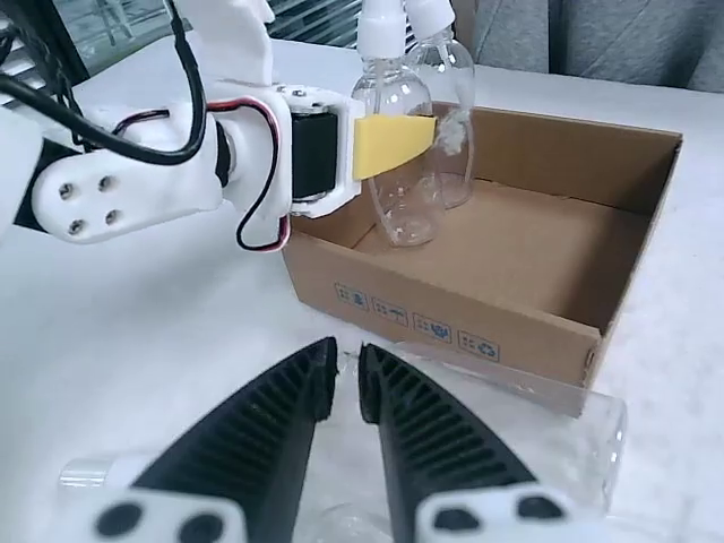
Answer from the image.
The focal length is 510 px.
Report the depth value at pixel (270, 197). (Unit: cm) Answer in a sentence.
The distance from the camera to pixel (270, 197) comes out to 18.5 centimeters.
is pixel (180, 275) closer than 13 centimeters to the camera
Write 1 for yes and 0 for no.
0
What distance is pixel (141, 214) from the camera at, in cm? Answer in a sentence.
The z-distance from the camera to pixel (141, 214) is 14.9 centimeters.
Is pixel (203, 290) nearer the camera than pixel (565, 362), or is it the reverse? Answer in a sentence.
Of pixel (565, 362) and pixel (203, 290), the one nearer the lens is pixel (565, 362).
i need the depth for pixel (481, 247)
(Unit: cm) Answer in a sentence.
The depth of pixel (481, 247) is 29.1 centimeters.
